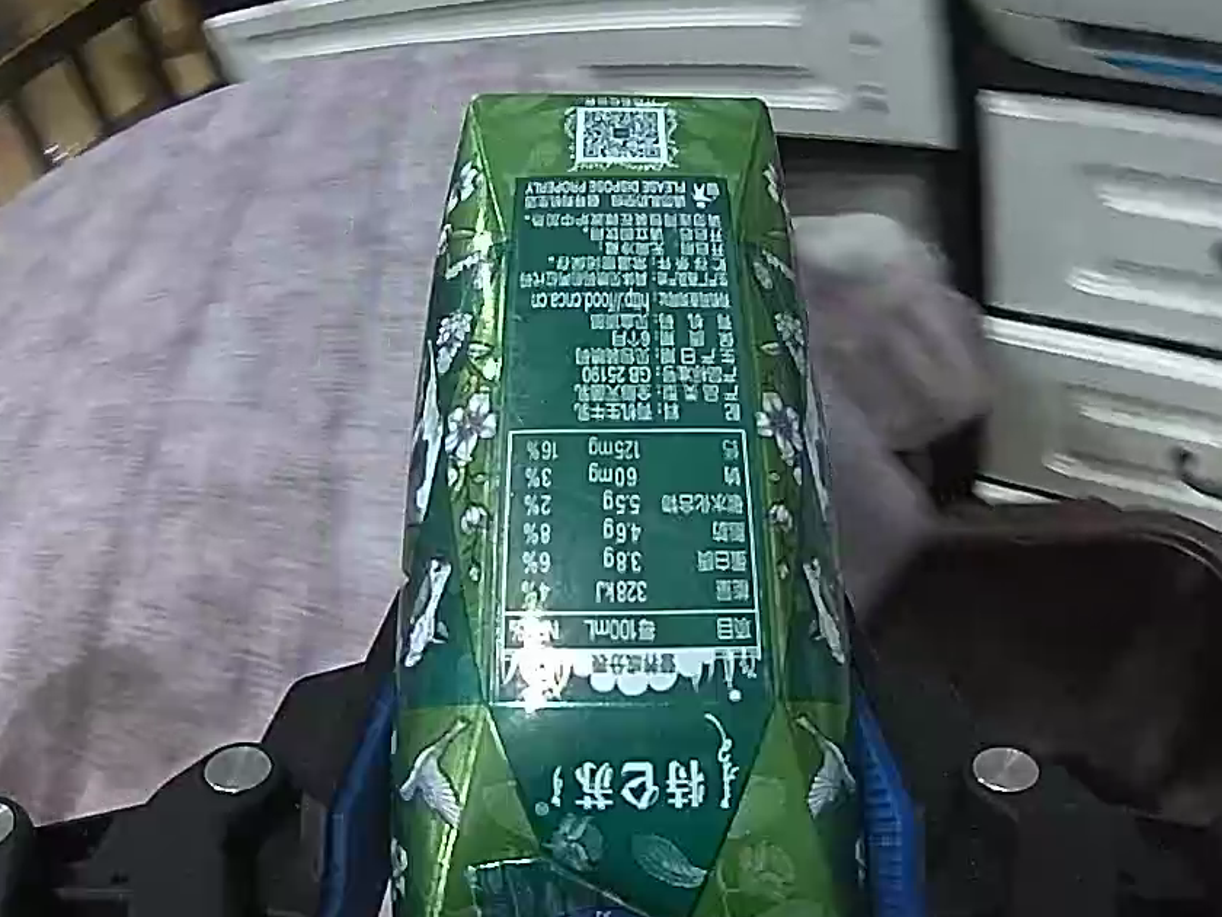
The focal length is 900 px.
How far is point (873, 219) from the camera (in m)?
0.630
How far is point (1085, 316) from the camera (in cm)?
57.5
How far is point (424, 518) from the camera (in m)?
0.094
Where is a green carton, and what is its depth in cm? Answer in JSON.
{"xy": [626, 853], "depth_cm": 7.3}
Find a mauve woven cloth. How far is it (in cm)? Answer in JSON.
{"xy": [182, 341], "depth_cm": 33.7}
